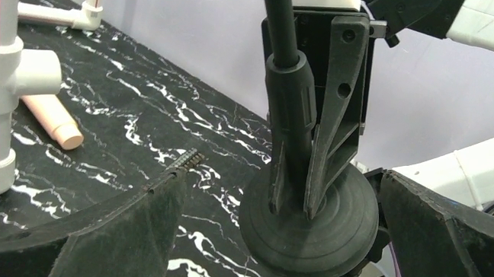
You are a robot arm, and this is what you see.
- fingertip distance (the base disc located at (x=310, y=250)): 9.7 centimeters
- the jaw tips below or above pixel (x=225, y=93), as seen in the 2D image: below
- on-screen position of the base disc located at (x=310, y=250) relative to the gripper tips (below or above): below
